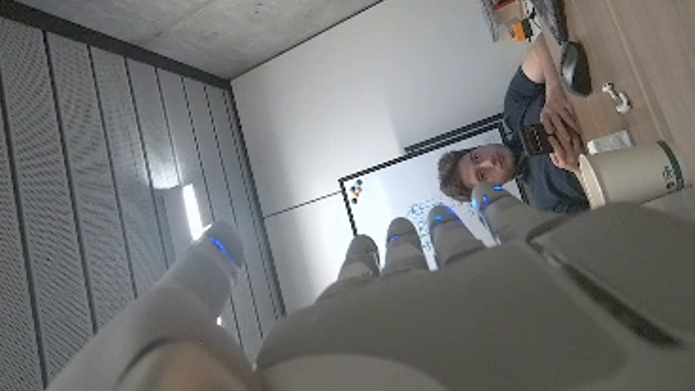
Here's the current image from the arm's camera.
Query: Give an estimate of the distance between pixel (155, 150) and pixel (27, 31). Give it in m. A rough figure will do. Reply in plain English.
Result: Pixel (155, 150) and pixel (27, 31) are 0.7 meters apart.
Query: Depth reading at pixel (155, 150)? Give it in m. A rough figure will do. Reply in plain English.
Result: Seen from the camera, pixel (155, 150) lies at a depth of 1.9 meters.
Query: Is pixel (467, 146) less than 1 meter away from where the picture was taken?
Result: no
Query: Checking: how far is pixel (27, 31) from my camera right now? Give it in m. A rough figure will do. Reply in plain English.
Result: From the lens, pixel (27, 31) is about 1.4 meters away.
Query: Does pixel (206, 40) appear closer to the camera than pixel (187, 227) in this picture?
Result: no
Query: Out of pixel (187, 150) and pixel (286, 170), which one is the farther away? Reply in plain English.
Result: Of the pair pixel (187, 150) and pixel (286, 170), the one farther out is pixel (286, 170).
